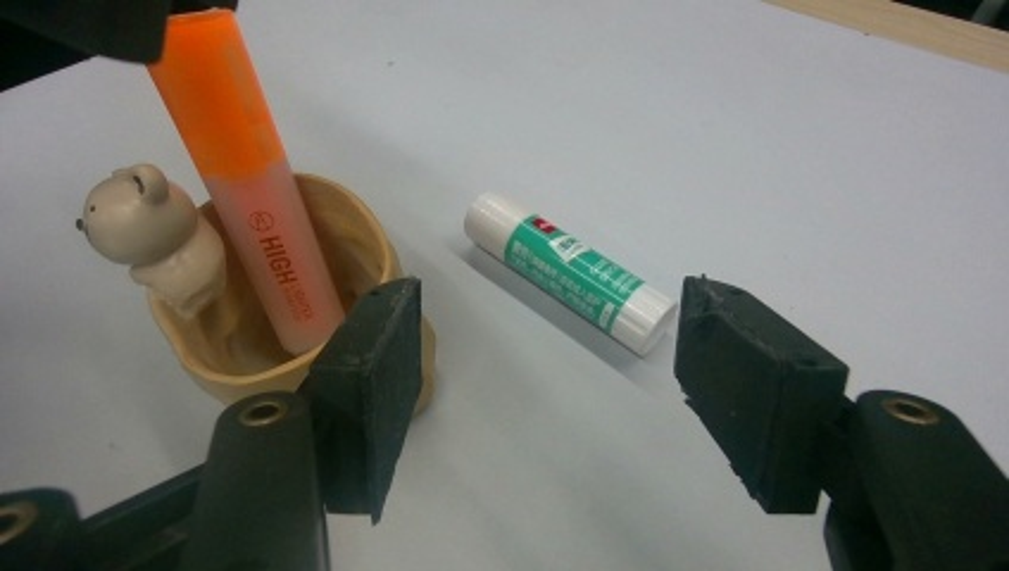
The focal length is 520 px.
Along the horizontal axis of the image, is the glue stick located at 572,272 left or right of the highlighter located at 201,72?
=> Right.
Depth from the camera, the highlighter located at 201,72 as reference: is the glue stick located at 572,272 farther or closer?
=> Farther.
Given a 4cm finger opening, is the glue stick located at 572,272 too wide?
=> No.
Answer up or down. In the frame, which way is the glue stick located at 572,272 from the highlighter located at 201,72?
=> Down.
